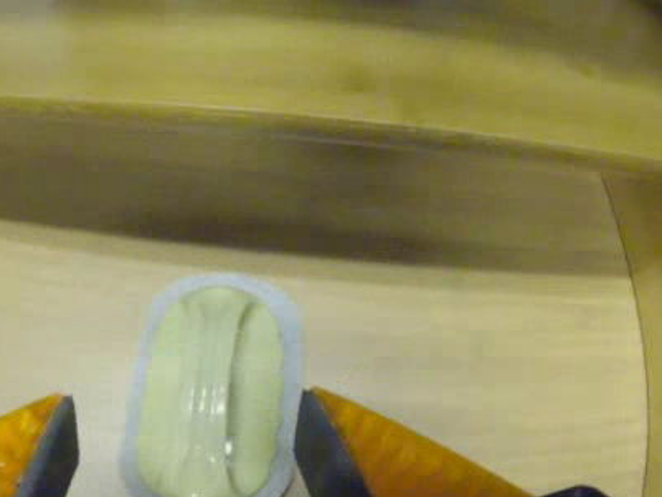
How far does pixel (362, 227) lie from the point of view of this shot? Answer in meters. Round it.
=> 0.30 meters
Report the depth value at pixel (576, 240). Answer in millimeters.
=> 309 millimeters
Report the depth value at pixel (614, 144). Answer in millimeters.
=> 187 millimeters
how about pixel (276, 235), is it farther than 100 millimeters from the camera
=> yep
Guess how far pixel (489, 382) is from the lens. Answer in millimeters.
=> 253 millimeters
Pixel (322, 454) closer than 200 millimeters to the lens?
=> yep
